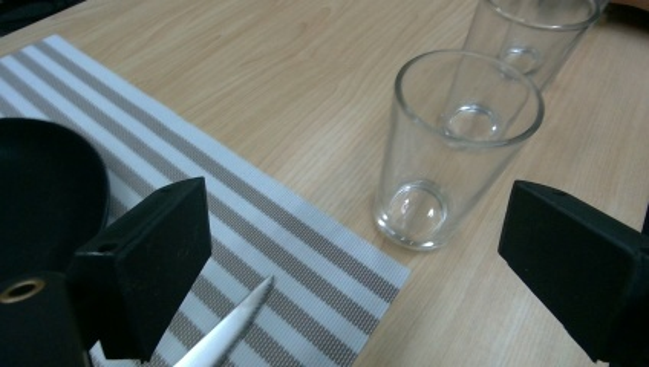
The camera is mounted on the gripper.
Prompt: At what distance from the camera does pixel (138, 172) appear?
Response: 25.6 cm

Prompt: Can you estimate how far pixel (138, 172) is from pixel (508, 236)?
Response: 25.6 cm

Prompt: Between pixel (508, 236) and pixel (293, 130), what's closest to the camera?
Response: Pixel (508, 236)

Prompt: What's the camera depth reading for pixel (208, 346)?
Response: 18.4 cm

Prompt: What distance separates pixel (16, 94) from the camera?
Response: 31.0 cm

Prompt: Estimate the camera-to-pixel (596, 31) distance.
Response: 36.1 cm

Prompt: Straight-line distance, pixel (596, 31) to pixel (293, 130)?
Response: 35.6 cm

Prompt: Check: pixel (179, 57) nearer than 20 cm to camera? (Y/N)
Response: N

